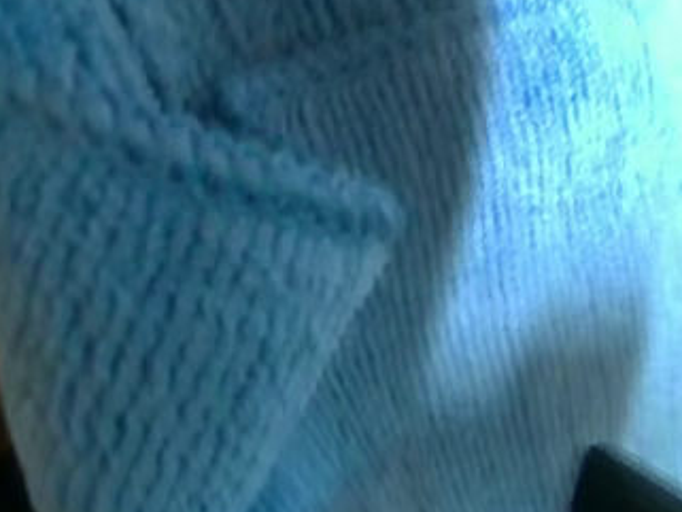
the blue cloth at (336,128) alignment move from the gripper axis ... right by 1 centimetre, up by 5 centimetres
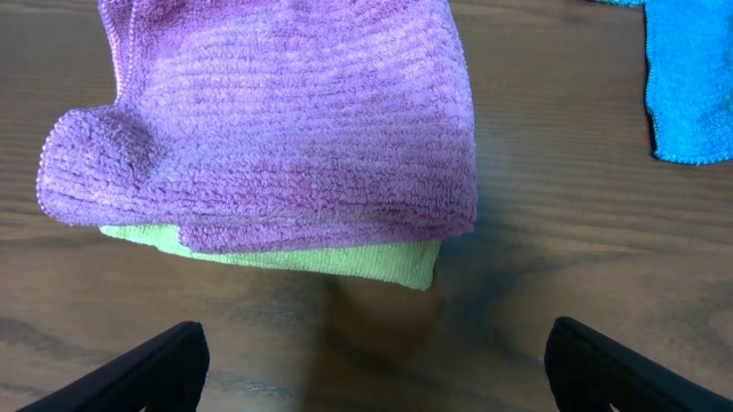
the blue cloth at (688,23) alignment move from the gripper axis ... right by 23 centimetres, up by 7 centimetres
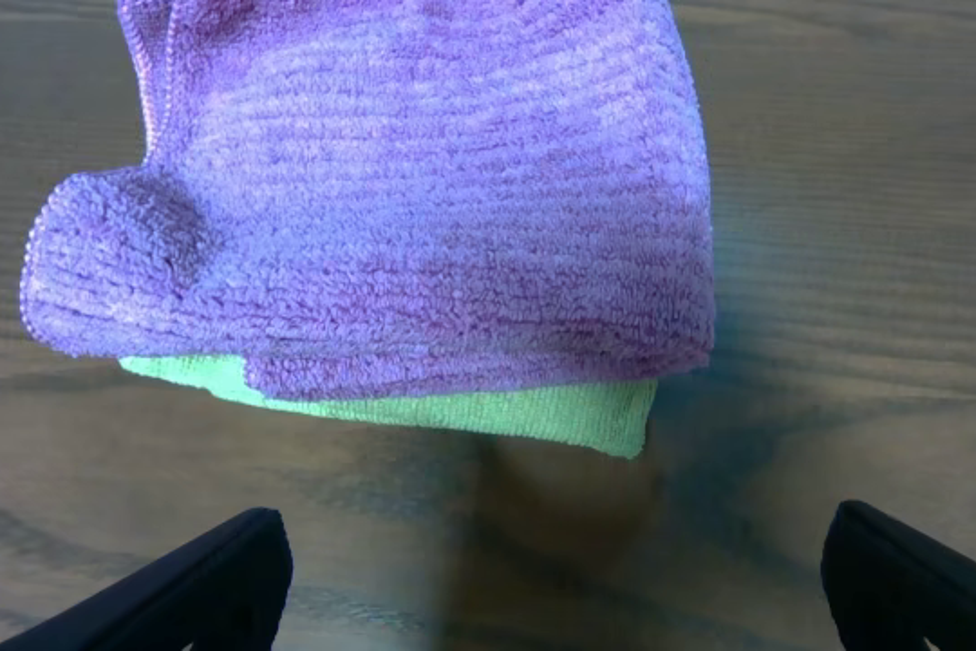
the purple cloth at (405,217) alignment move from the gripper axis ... left by 3 centimetres, up by 3 centimetres
